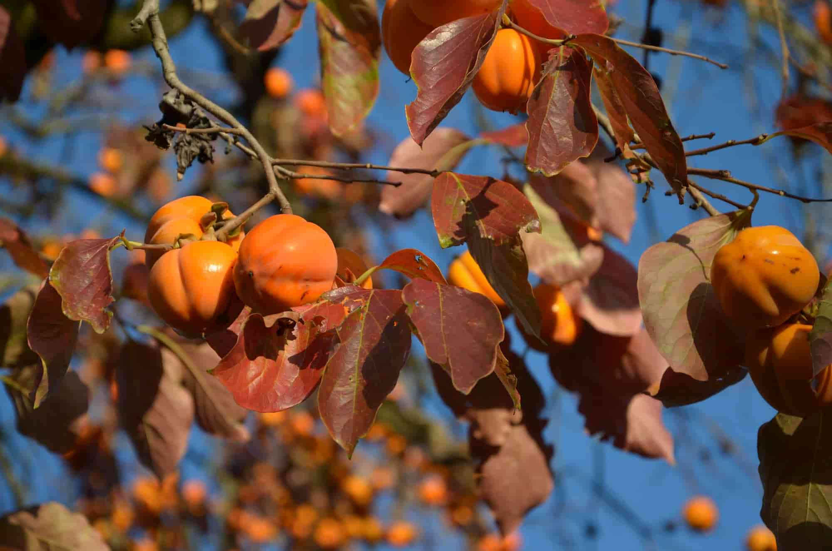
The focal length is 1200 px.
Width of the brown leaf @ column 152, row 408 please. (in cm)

5.7 centimetres.

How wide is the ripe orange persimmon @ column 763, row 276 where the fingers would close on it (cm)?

5.8 centimetres.

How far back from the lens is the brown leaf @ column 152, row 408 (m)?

0.921 metres.

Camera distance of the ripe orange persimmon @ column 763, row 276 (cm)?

65.7 centimetres.

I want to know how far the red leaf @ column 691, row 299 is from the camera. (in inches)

27.7 inches.

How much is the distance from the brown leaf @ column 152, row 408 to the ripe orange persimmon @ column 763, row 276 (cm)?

48.4 centimetres.

